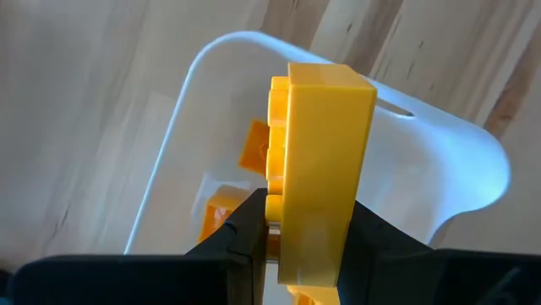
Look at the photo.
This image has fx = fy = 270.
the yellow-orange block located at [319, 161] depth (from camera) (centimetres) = 7
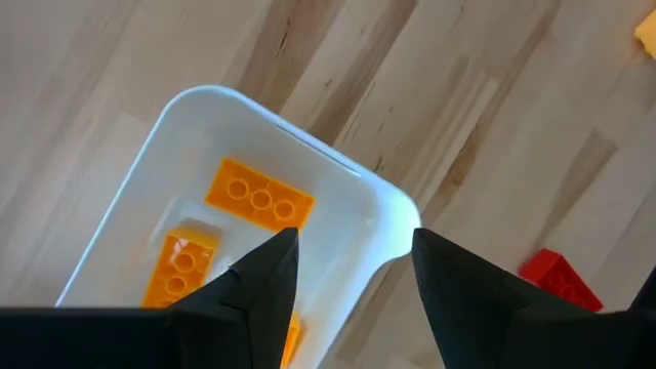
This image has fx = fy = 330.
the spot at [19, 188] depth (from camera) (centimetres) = 21
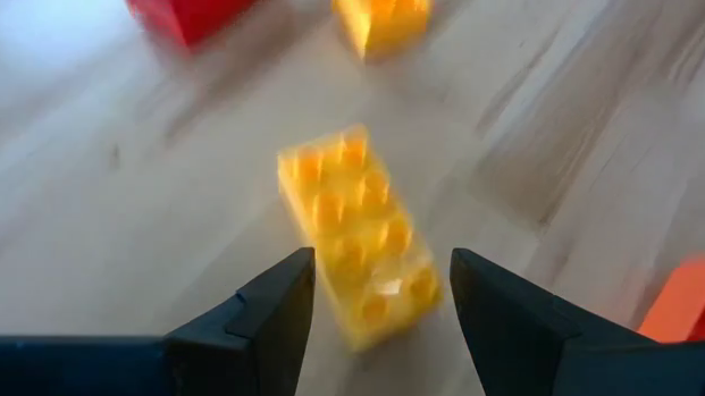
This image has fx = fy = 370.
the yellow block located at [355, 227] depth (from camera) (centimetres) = 12
